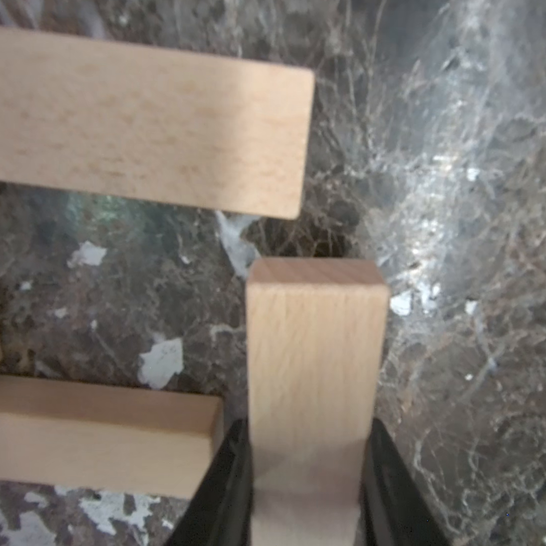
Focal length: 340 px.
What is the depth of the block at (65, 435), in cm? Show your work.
True size ≈ 3.2 cm
Opposite edges: (61, 485), (71, 382)
Apparent size = √((71 − 61)² + (485 − 382)²) = 103 px
Depth = focal length × true size ÷ apparent size = 340 × 3.2 ÷ 103 = 10.6 cm
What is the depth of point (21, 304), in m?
0.104
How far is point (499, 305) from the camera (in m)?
0.098
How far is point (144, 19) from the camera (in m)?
0.076
